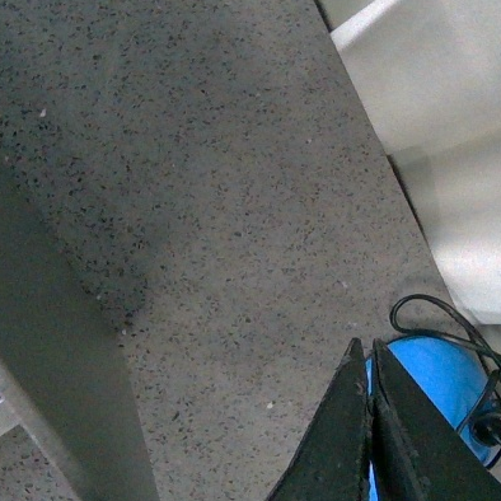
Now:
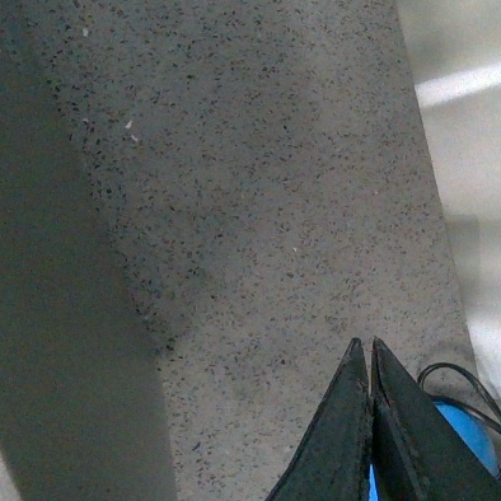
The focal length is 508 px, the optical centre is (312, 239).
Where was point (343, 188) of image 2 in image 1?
[275, 141]
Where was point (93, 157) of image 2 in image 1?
[13, 149]
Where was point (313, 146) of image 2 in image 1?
[235, 105]
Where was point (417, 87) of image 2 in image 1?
[333, 31]
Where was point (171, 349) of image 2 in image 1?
[130, 324]
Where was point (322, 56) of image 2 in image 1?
[227, 16]
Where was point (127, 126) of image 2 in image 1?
[42, 114]
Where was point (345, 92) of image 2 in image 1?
[257, 47]
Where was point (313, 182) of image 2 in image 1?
[242, 140]
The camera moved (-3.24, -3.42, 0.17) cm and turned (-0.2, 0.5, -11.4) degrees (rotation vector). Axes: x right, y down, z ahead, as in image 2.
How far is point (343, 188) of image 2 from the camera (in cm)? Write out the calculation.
Same point in image 1: (275, 141)
Lens distortion: small
With the camera's turn undone = (275, 141) rotated by (0.2, -0.5, 11.4) degrees = (291, 133)
Disparity in y = 133 - 188 = -55 px
Pixels from centre = 133 - 239 = -106 px
Depth = (focal length * move down - pixels from centre * move ahead) / disparity = (508 * (-3.42) - (-106) * 0.17) / (-55) = (-1737.36 - (-18.02)) / (-55) = -1719.34 / (-55) = 31.3 cm
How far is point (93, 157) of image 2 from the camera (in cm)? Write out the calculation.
Same point in image 1: (13, 149)
Lens distortion: small
With the camera's turn undone = (13, 149) rotated by (0.2, -0.5, 11.4) degrees = (31, 89)
Disparity in y = 89 - 157 = -68 px
Pixels from centre = 89 - 239 = -150 px
Depth = (focal length * move down - pixels from centre * move ahead) / disparity = (508 * (-3.42) - (-150) * 0.17) / (-68) = (-1737.36 - (-25.5)) / (-68) = -1711.86 / (-68) = 25.2 cm
